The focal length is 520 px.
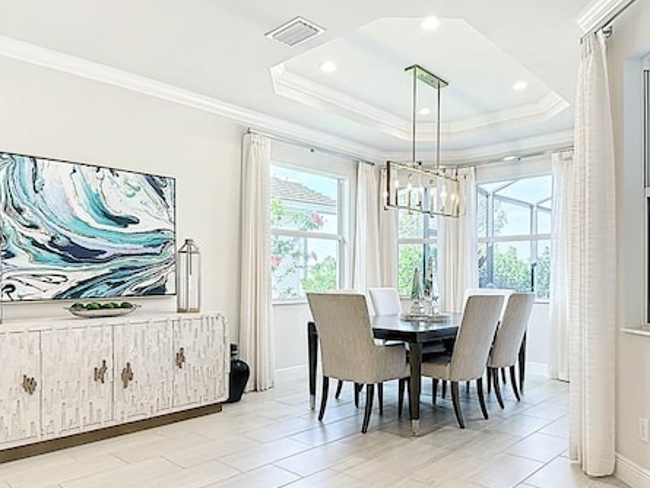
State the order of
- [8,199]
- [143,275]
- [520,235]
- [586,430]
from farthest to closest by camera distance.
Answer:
[520,235] > [143,275] > [8,199] > [586,430]

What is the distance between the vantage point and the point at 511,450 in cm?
331

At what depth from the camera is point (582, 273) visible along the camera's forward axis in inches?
119

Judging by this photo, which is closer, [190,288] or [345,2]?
[345,2]

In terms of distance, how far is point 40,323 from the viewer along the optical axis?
3306mm

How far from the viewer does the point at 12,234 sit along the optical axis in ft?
11.6

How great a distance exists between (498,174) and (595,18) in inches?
136

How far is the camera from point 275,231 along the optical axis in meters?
5.60

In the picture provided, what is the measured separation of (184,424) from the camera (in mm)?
3901

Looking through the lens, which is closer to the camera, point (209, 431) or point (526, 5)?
point (526, 5)

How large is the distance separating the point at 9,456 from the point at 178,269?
192 cm

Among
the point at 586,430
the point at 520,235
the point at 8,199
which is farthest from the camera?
the point at 520,235

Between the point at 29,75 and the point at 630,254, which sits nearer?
the point at 630,254

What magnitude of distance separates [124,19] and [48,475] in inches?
109

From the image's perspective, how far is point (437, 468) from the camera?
3.00 m

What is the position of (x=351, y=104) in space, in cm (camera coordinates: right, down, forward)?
(27, -141, 535)

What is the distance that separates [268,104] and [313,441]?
304 cm

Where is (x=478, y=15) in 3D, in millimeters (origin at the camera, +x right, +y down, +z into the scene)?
(921, -1368, 3191)

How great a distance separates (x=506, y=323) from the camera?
13.9 feet

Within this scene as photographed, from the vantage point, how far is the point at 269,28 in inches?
134

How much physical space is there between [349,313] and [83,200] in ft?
7.12

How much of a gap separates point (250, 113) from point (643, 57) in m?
3.30

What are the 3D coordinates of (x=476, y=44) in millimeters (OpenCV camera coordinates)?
(1151, -1504, 4013)
